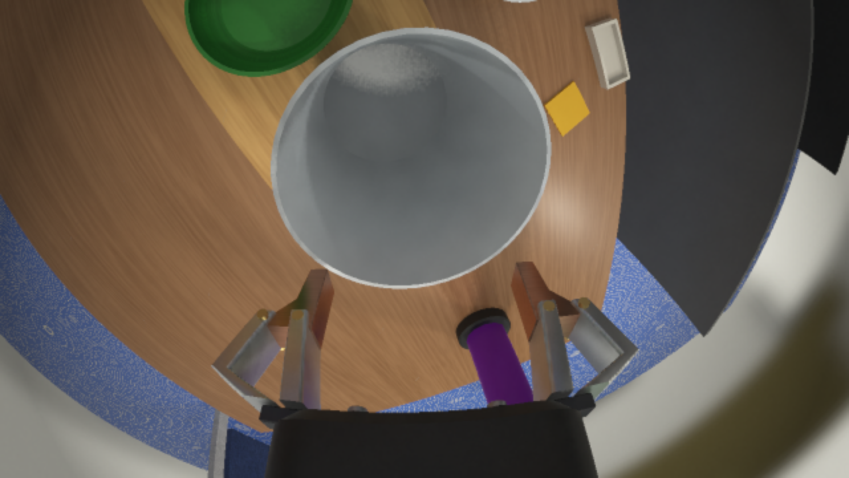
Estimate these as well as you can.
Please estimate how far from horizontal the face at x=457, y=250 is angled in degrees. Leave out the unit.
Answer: 89
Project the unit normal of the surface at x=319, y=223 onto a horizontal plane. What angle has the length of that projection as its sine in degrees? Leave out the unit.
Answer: 89
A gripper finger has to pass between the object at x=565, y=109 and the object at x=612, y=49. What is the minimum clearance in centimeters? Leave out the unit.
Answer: 3.1
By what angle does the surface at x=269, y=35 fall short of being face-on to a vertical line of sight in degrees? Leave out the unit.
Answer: 0
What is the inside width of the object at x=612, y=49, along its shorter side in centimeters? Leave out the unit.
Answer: 3.2
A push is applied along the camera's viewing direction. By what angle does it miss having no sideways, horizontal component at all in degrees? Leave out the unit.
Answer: 38
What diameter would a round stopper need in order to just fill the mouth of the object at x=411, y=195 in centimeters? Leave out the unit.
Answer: 11.9
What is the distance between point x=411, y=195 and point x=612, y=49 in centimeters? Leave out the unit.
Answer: 27.9
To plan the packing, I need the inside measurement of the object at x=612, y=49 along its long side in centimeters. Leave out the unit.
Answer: 6.5
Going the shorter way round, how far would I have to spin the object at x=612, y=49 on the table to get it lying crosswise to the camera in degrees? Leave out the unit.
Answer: 62
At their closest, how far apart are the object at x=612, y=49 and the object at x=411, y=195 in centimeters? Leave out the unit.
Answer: 16.7
